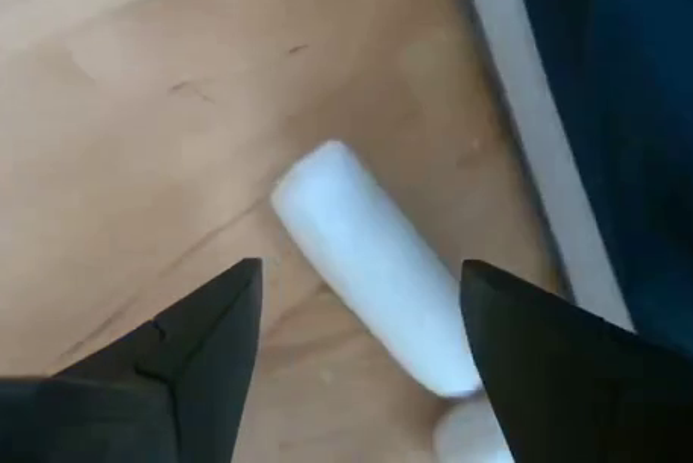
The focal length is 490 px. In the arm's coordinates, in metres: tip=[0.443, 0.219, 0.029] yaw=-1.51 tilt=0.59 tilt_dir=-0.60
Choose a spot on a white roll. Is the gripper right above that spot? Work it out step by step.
White roll: pixel (363, 245)
Where the gripper would land: (331, 270)
Error right in the picture ≈ 0.007 m
Error up in the picture ≈ 0.007 m
Picture right, in the arm's axes = (cos(yaw), sin(yaw)) = (cos(-1.51), sin(-1.51)) = (0.061, -0.998)
Picture up, in the arm's axes = (-sin(yaw), cos(yaw)) = (0.998, 0.061)
Move = error right · picture right + error up · picture up = 0.007 · (0.061, -0.998) + 0.007 · (0.998, 0.061) = (0.007, -0.007) m
Goal = tip + move = (0.443, 0.219) + (0.007, -0.007) = (0.450, 0.212) m
Length of the move = √(0.007² + (-0.007)²) = 0.010 m
Lined up (within 0.02 m)? 0.010 < 0.02, so yes
